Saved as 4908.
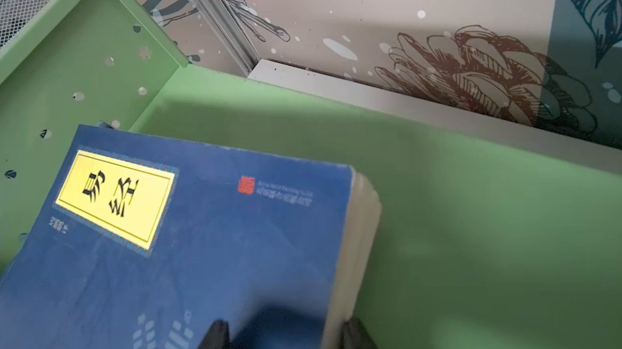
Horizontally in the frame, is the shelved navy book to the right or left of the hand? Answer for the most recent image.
left
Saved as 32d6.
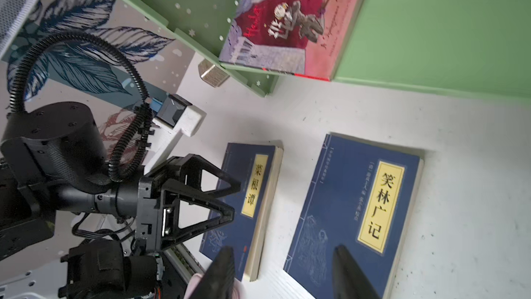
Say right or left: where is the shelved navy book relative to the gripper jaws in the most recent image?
right
